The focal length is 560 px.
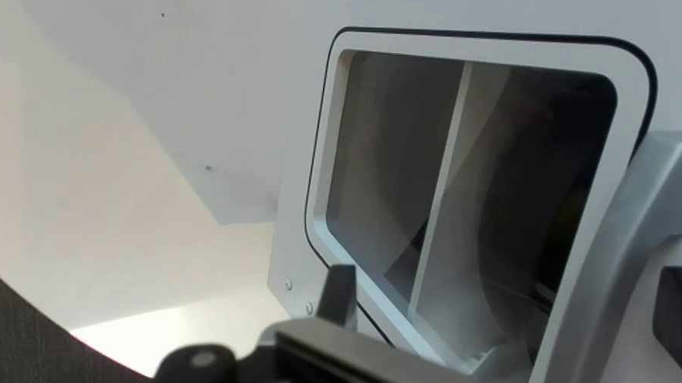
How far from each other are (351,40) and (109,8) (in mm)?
162

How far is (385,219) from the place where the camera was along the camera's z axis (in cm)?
37.8

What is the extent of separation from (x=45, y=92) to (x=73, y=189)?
0.067 m

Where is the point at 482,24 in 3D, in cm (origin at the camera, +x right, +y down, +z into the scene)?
(5.6, -6.6, 22.0)

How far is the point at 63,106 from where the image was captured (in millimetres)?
377

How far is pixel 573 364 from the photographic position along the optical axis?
0.511ft

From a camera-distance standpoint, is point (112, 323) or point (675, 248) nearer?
point (675, 248)

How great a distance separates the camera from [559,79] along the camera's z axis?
218 mm

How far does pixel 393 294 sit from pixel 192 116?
20.6 cm

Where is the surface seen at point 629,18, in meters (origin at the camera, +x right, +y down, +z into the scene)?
(0.088, -0.053, 0.165)

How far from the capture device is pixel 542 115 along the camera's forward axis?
0.232m

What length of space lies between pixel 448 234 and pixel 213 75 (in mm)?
223

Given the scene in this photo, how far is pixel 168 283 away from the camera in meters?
0.456

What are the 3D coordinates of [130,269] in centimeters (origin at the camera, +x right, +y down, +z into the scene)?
(-15.6, 5.9, 43.8)

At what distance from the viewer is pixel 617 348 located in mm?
168

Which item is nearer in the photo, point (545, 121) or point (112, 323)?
point (545, 121)

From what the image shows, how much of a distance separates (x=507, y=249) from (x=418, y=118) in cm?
13.8

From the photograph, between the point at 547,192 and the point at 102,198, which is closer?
the point at 547,192

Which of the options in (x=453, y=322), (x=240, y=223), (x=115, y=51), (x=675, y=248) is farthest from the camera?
(x=240, y=223)

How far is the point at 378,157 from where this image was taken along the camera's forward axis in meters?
0.364

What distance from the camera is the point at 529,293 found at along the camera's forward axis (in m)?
0.237

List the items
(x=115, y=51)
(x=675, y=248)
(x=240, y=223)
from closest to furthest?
1. (x=675, y=248)
2. (x=115, y=51)
3. (x=240, y=223)

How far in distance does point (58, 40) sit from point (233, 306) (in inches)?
9.58
